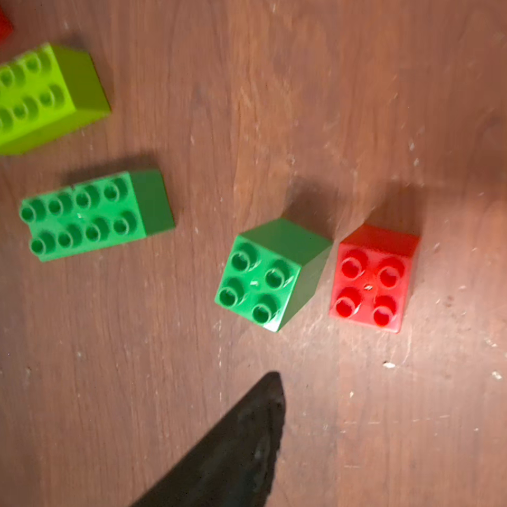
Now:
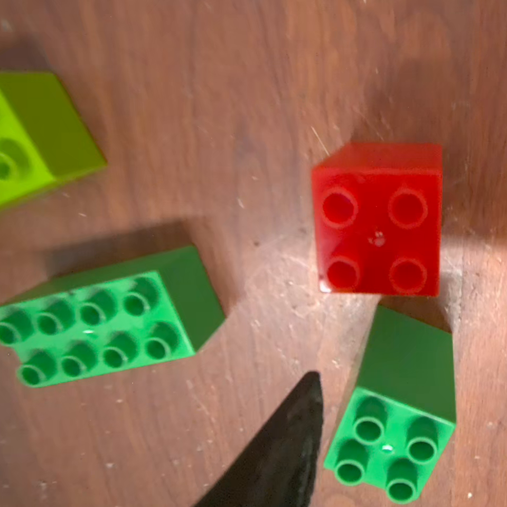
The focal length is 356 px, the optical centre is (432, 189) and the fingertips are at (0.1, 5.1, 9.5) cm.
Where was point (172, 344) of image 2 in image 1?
[131, 226]
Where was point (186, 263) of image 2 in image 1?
[152, 181]
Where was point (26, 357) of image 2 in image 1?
[36, 234]
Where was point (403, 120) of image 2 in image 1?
[297, 82]
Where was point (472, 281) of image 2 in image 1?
[345, 200]
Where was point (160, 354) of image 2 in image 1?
[122, 231]
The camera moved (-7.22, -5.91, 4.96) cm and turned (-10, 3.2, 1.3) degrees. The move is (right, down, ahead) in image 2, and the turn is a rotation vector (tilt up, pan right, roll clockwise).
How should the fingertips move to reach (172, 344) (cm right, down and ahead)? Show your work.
Same point in image 1: (131, 226)
Lens distortion: small
With the camera's turn undone = (131, 226) rotated by (10, -3.2, -1.3) degrees = (97, 171)
Shift in y = 171 - 344 = -173 px
Pixels from centre = 171 - 189 = -18 px
Depth = (focal length * move down - pixels from centre * move ahead) / shift = (356 * (-5.91) - (-18) * 4.96) / (-173) = (-2103.96 - (-89.28)) / (-173) = -2014.68 / (-173) = 11.6 cm
Right of the camera ≈ -8.5 cm
Down from the camera ≈ 4.7 cm
Offset = (right, down, depth) - fingertips = (-8.5, 4.7, 11.6) - (0.1, 5.1, 9.5) = (-8.6, -0.4, 2.1) cm
Would closing now pinch that exact spot? no
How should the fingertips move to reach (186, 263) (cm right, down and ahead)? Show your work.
Same point in image 1: (152, 181)
Lens distortion: small
With the camera's turn undone = (152, 181) rotated by (10, -3.2, -1.3) degrees = (112, 123)
Shift in y = 123 - 263 = -140 px
Pixels from centre = 123 - 189 = -66 px
Depth = (focal length * move down - pixels from centre * move ahead) / shift = (356 * (-5.91) - (-66) * 4.96) / (-140) = (-2103.96 - (-327.36)) / (-140) = -1776.6 / (-140) = 12.7 cm
Right of the camera ≈ -8.8 cm
Down from the camera ≈ 2.4 cm
Offset = (right, down, depth) - fingertips = (-8.8, 2.4, 12.7) - (0.1, 5.1, 9.5) = (-8.9, -2.7, 3.2) cm
Would closing now pinch that exact spot? no
